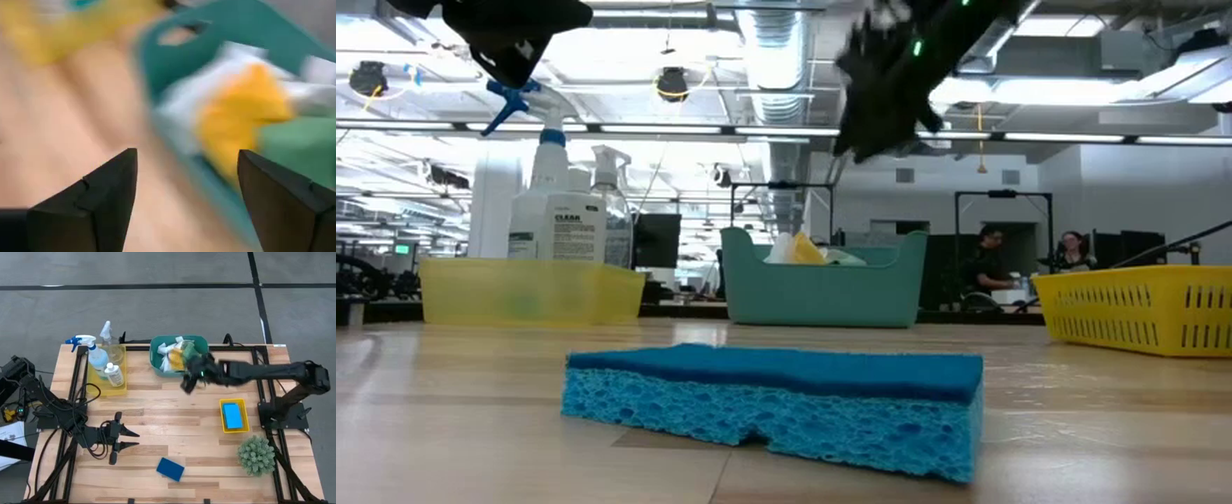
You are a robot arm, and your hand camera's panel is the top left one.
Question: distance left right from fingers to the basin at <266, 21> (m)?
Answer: Right by 0.111 metres

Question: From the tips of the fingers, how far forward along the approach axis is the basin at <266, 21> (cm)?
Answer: Approx. 22.9 centimetres

